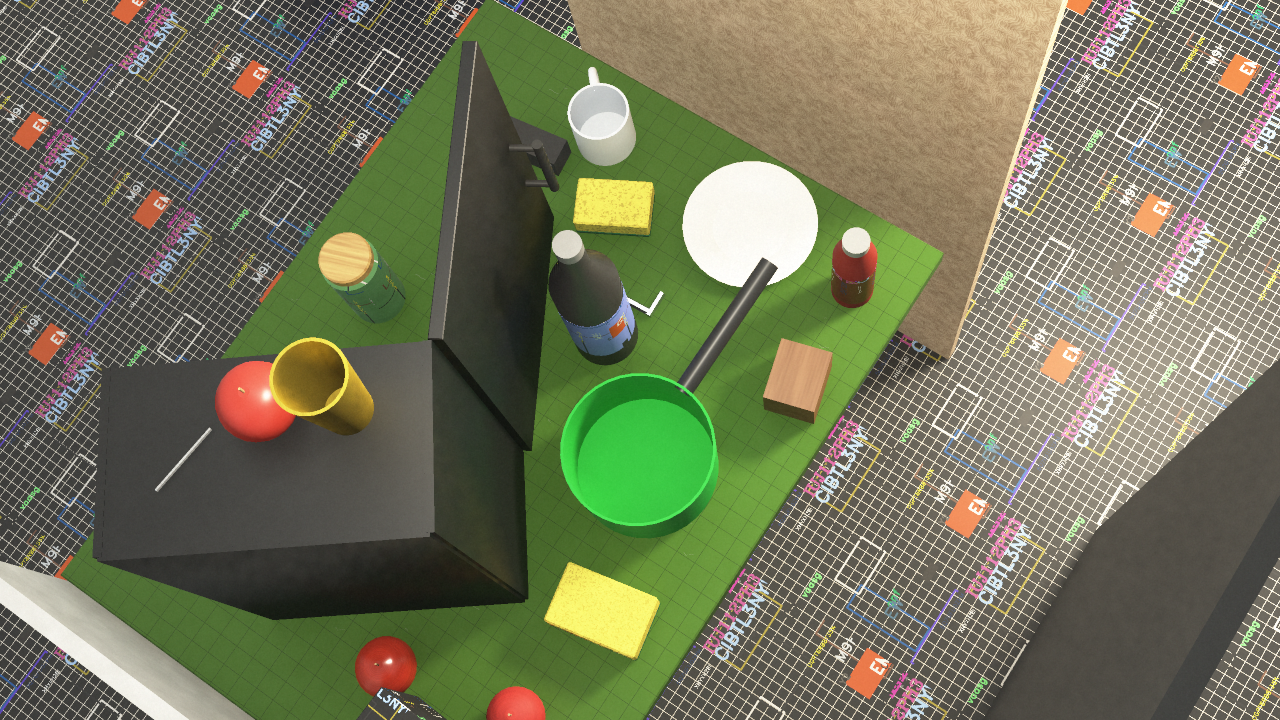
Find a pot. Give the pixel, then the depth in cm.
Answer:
[651,438], 172.2 cm

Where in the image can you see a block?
(797, 381)

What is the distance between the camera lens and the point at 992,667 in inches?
94.79

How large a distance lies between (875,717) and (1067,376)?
0.66m

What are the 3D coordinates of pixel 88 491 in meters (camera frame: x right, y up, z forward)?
(-0.977, -0.233, 2.658)

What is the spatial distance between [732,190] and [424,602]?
0.60 m

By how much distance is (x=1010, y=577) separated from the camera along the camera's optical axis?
96.23 inches

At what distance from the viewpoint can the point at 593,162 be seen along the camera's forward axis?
1827 millimetres

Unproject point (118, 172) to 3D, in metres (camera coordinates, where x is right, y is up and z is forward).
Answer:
(-0.984, 0.354, 2.830)

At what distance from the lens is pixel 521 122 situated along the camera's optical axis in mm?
1817

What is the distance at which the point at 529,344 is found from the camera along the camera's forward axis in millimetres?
1696

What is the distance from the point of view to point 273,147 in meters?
2.81

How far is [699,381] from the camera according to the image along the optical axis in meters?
1.65

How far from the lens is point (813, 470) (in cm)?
252.8

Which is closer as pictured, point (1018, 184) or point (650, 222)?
point (650, 222)

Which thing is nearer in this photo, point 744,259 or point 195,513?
point 195,513

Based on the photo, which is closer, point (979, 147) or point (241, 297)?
point (979, 147)

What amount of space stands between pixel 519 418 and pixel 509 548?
14.8 cm

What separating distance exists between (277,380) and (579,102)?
70.0 centimetres
